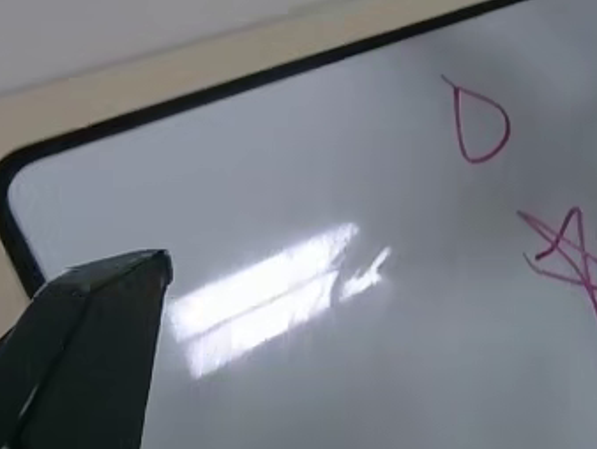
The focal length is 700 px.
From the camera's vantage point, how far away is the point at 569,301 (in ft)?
0.644

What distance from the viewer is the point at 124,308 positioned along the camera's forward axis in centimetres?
8.7

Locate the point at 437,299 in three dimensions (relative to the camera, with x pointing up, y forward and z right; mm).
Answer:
(-21, 189, 38)

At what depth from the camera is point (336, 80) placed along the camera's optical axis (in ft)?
0.713

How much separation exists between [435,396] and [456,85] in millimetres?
104

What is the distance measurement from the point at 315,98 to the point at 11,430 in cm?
16.4

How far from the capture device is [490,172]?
0.213 m

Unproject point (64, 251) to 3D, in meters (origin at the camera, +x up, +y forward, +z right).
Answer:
(-0.007, 0.175, -0.057)

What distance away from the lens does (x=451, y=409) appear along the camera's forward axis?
0.566 ft

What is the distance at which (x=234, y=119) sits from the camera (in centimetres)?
20.3

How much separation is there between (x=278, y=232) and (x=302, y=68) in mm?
58

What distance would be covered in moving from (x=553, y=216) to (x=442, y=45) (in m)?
0.069

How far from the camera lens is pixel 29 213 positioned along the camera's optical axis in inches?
7.02

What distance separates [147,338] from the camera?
0.097 meters

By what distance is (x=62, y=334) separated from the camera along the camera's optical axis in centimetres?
7.1

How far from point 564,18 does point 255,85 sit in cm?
12.0

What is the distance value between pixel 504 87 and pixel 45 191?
0.145 m

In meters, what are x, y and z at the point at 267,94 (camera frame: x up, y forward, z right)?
(0.039, 0.209, -0.009)
